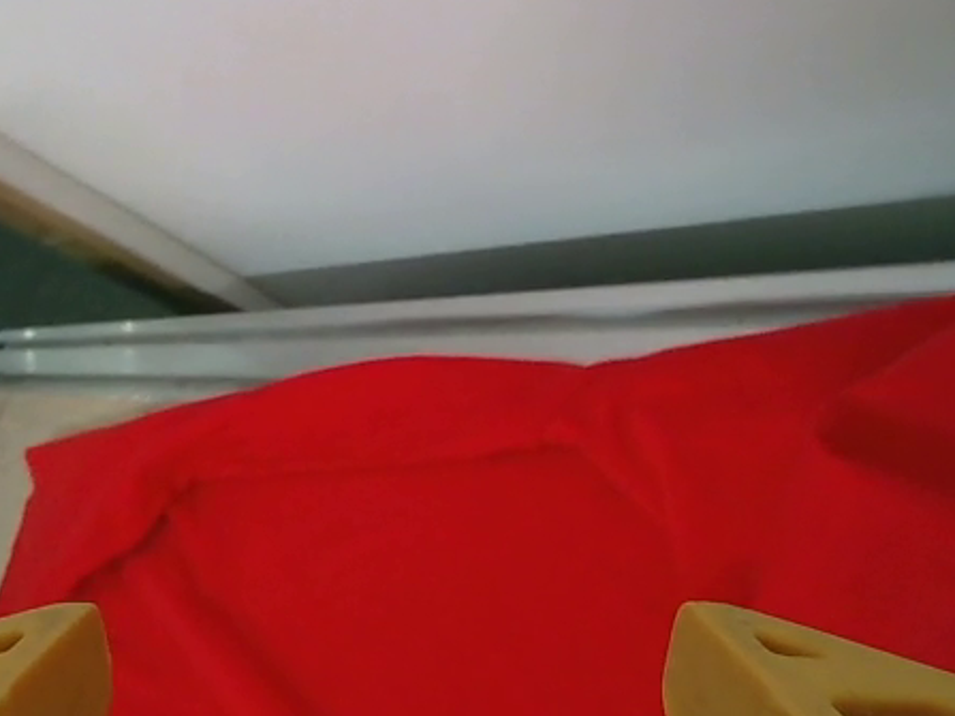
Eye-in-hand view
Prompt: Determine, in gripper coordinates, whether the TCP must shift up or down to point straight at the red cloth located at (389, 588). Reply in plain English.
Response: To aim directly at the red cloth located at (389, 588), the end effector must shift, in its own frame, down.

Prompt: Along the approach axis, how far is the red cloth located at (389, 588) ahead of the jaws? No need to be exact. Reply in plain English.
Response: Along the gripper's pointing direction, the red cloth located at (389, 588) lies ahead of the fingertips by 17 cm.

